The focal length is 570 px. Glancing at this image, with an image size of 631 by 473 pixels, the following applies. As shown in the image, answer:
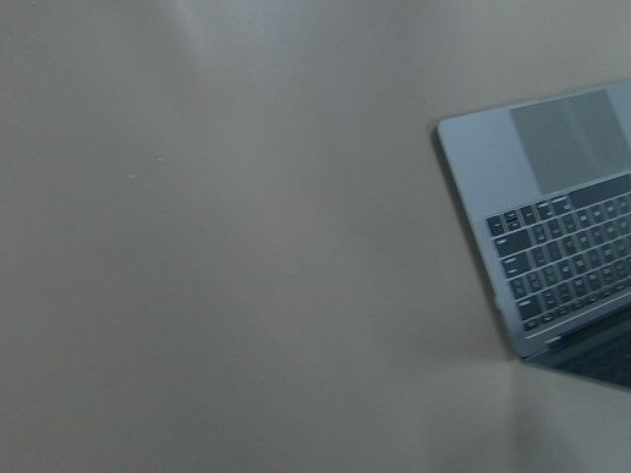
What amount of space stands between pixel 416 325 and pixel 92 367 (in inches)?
9.53

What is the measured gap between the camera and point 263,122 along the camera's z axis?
43.9 centimetres

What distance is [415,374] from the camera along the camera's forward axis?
446 mm

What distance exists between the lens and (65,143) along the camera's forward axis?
37.6 centimetres

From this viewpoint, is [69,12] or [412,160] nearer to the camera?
[69,12]

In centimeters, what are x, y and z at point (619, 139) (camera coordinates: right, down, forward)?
(30.5, -9.7, 58.3)

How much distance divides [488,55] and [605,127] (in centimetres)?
14.3

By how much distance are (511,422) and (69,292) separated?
35.4 cm

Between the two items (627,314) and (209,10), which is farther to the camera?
(627,314)

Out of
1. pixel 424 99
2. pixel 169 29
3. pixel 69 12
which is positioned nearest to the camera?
pixel 69 12

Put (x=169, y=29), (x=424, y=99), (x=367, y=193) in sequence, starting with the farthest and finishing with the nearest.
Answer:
(x=424, y=99), (x=367, y=193), (x=169, y=29)

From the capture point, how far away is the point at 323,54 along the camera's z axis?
18.69 inches

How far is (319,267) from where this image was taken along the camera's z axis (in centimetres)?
43.2

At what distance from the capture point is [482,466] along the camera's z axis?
1.483ft

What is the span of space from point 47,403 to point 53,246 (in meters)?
0.098

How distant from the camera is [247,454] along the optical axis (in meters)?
0.383

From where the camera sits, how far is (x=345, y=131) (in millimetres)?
467

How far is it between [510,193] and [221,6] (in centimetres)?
29.3

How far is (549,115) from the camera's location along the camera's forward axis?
1.814ft

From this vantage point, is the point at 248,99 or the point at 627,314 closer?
the point at 248,99

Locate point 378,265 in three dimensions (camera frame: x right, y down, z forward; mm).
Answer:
(50, 23, 453)

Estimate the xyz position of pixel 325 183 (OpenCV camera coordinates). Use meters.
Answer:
(0.008, -0.042, 0.450)

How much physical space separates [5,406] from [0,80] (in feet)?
0.689
